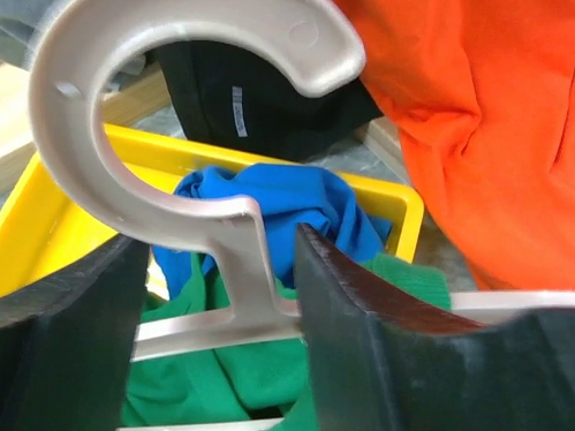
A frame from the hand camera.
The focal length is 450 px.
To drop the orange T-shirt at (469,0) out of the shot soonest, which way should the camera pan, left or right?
Left.
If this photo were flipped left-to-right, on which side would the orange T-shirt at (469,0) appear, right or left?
Left.
